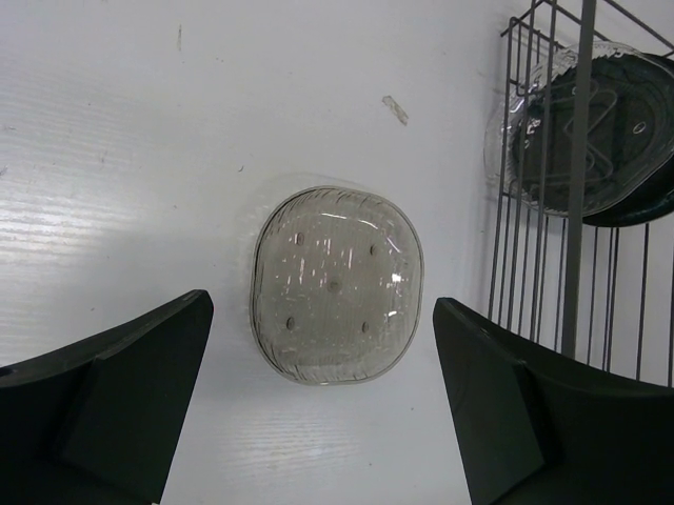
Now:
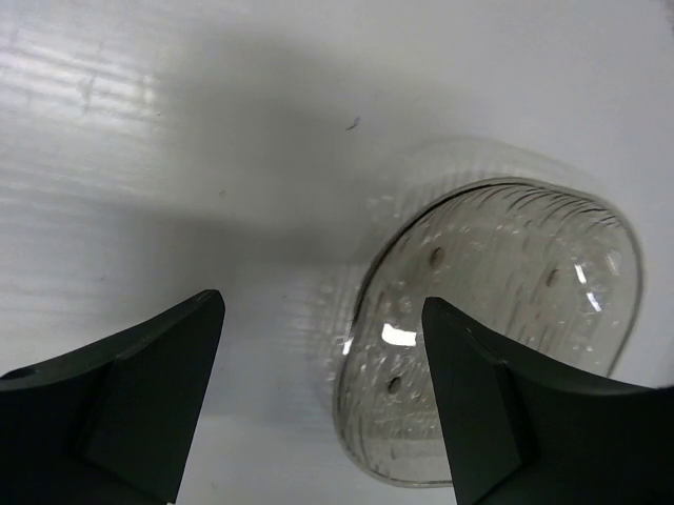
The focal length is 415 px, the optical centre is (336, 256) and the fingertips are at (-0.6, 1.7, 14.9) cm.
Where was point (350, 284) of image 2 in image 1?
[249, 256]
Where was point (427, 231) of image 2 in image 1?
[286, 219]
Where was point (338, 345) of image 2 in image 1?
[248, 296]
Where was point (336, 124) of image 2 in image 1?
[232, 169]
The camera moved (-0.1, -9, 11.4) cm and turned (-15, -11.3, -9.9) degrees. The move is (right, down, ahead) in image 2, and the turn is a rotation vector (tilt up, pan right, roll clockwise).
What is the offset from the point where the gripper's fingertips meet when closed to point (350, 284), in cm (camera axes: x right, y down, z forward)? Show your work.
In image 1: (249, 256)
Lens distortion: small
Corrected for the turn = (249, 256) rotated by (15, 11.3, 9.9) degrees = (341, 138)
Parallax in y = 138 - 284 = -146 px
Pixels from centre = 138 - 256 = -118 px
Depth = (focal length * move down - pixels from centre * move ahead) / parallax = (415 * (-9) - (-118) * 11.4) / (-146) = (-3735 - (-1345.2)) / (-146) = -2389.8 / (-146) = 16.4 cm
Right of the camera = (x - centre x) * depth / focal length = (350 - 336) * 16.4 / 415 = 0.6 cm
Down from the camera = (y - centre y) * depth / focal length = (284 - 256) * 16.4 / 415 = 1.1 cm
From the fingertips = (right, down, depth) - fingertips = (0.6, 1.1, 16.4) - (-0.6, 1.7, 14.9) = (1.2, -0.6, 1.5) cm
Between the fingers? maybe
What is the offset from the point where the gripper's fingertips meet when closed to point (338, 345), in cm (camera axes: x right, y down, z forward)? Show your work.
In image 1: (248, 296)
Lens distortion: small
Corrected for the turn = (248, 296) rotated by (15, 11.3, 9.9) degrees = (335, 178)
Parallax in y = 178 - 345 = -167 px
Pixels from centre = 178 - 256 = -78 px
Depth = (focal length * move down - pixels from centre * move ahead) / parallax = (415 * (-9) - (-78) * 11.4) / (-167) = (-3735 - (-889.2)) / (-167) = -2845.8 / (-167) = 17.0 cm
Right of the camera = (x - centre x) * depth / focal length = (338 - 336) * 17.0 / 415 = 0.1 cm
Down from the camera = (y - centre y) * depth / focal length = (345 - 256) * 17.0 / 415 = 3.6 cm
From the fingertips = (right, down, depth) - fingertips = (0.1, 3.6, 17.0) - (-0.6, 1.7, 14.9) = (0.7, 1.9, 2.1) cm
Between the fingers? no
